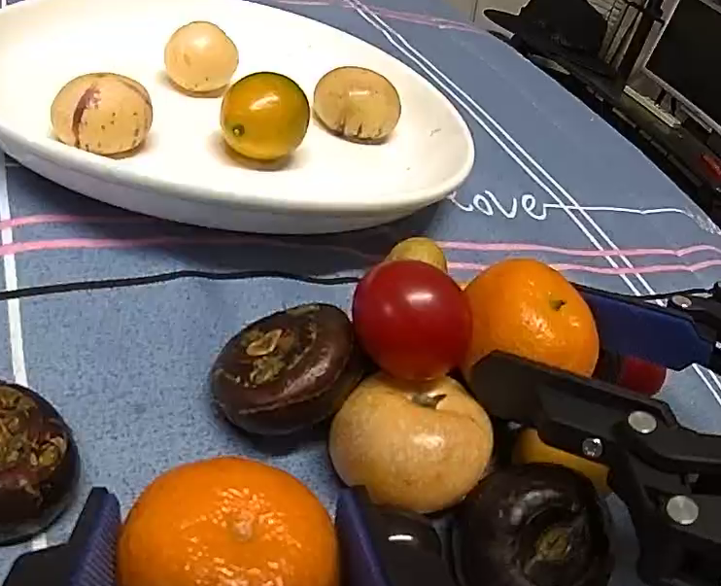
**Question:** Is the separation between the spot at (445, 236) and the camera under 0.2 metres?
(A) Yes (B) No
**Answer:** B

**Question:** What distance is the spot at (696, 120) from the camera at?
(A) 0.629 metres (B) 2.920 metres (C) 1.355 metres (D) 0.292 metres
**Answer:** C

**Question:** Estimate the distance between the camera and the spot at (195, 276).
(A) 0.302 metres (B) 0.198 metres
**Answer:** B

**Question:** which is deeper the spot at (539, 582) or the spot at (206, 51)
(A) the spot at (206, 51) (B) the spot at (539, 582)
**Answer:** A

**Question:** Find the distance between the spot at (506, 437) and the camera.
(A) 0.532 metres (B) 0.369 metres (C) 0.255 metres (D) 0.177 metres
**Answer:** D

